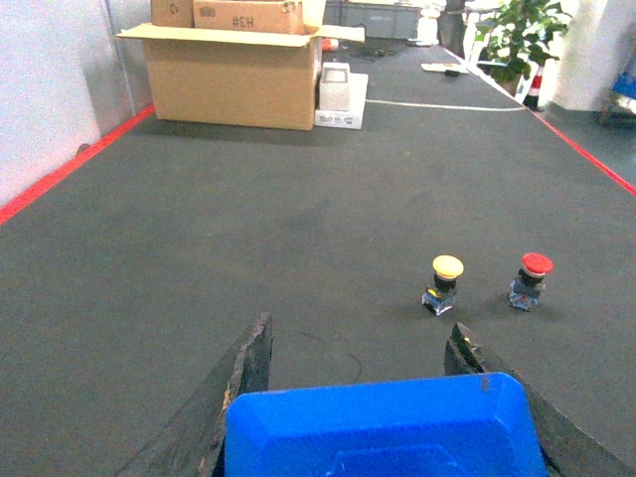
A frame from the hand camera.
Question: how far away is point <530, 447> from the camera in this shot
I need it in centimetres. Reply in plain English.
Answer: Point <530, 447> is at a depth of 6 centimetres.

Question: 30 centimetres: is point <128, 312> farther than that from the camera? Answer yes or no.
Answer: Yes.

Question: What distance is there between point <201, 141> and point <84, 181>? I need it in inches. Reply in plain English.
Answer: A straight line from point <201, 141> to point <84, 181> would be 12 inches long.

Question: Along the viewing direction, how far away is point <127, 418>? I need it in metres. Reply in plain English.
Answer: Relative to the camera, point <127, 418> sits at a depth of 0.42 metres.

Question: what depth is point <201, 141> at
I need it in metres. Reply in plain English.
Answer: Point <201, 141> appears at a camera distance of 1.06 metres.

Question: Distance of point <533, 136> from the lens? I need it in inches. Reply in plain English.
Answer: In this image, the depth of point <533, 136> is roughly 48 inches.

